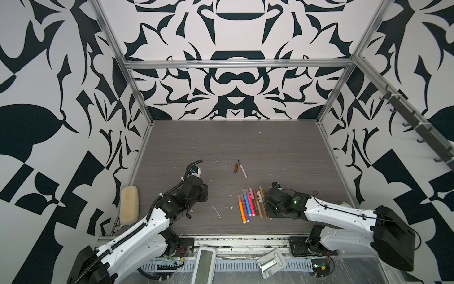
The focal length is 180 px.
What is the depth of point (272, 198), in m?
0.665
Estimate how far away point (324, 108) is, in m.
1.187
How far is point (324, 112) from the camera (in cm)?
119.0
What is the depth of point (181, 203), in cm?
60.1
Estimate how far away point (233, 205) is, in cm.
86.7
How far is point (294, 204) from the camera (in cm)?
59.8
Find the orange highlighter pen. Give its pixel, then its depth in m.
(242, 211), 0.841 m
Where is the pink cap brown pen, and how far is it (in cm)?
(252, 195), 88.9 cm
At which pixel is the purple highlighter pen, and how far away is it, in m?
(245, 211), 0.840 m
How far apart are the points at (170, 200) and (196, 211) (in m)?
0.302
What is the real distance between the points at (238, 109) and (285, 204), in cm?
72.8
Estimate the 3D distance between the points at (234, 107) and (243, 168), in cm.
43.0
